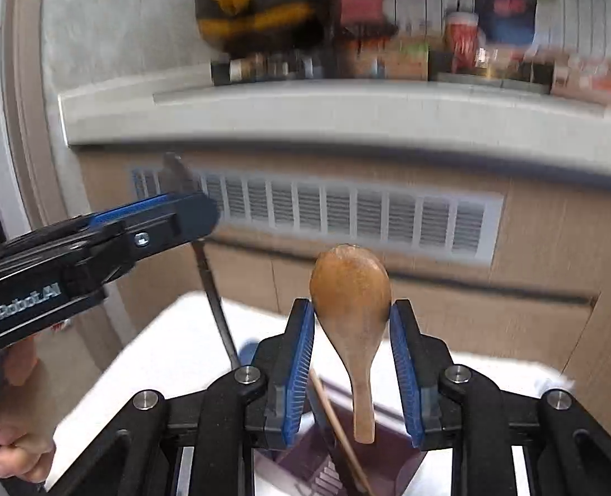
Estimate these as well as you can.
The distance from the camera to the white cloth seen at (175,344) is 47 centimetres.
The distance from the camera to the wooden chopstick seen at (342,441) is 25 centimetres.
The distance from the camera to the wooden spoon seen at (352,299) is 12 centimetres.
